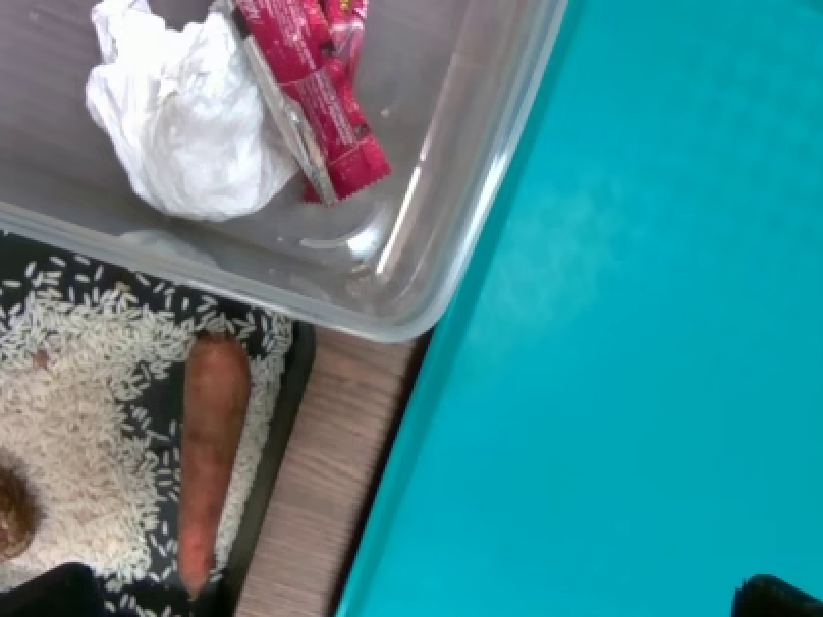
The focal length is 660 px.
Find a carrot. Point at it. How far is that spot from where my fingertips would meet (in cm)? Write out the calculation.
Where the fingertips would meet: pixel (413, 601), depth ≈ 9.5 cm
Carrot: pixel (216, 398), depth ≈ 27.5 cm
Forward = object depth − fingertip depth = 27.5 − 9.5 = 18.0 cm
Right of the fingertips ≈ -8.4 cm
Down from the fingertips ≈ -2.1 cm
Distance = √(forward² + right² + down²) = √(18.0² + (-8.4)² + (-2.1)²) = 20.0 cm
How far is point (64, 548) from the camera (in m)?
0.297
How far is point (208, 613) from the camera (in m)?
0.319
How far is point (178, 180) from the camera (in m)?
0.249
